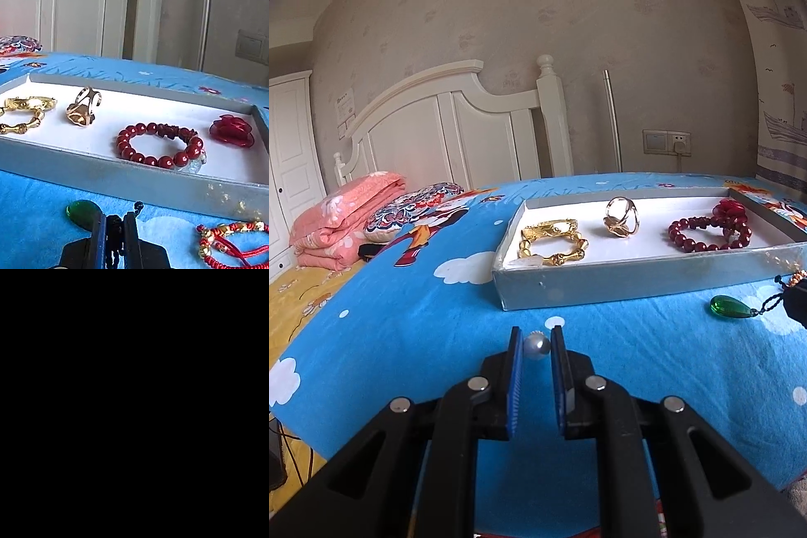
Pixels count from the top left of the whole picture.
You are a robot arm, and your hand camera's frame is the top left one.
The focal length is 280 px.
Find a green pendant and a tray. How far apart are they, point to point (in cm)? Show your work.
Green pendant: at (83, 213), depth ≈ 16.9 cm
Tray: at (112, 185), depth ≈ 18.7 cm
Gap in the image plane ≈ 2.4 cm
Depth gap = 18.7 − 16.9 = 1.8 cm
Total distance = √(gap in the image plane² + depth gap²) = √(2.4² + 1.8²) = 3.0 cm
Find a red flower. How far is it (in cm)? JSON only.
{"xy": [233, 130], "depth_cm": 25.9}
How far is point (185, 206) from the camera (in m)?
0.181
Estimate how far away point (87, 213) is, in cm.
16.8
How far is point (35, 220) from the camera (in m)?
0.170
